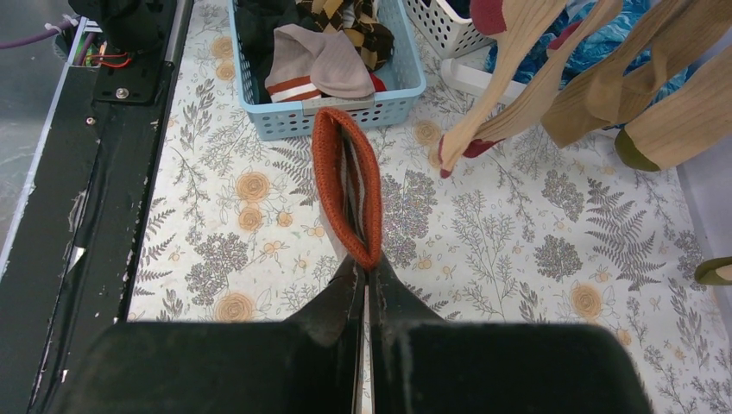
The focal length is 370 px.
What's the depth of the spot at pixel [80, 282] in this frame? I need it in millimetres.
393 mm

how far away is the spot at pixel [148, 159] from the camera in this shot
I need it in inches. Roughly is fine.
18 in

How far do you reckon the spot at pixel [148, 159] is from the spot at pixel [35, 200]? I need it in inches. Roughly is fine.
5 in

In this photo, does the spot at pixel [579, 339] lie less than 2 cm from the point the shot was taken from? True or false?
false

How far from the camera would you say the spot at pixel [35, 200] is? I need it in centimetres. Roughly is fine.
41 cm

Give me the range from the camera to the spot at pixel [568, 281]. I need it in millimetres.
458 mm

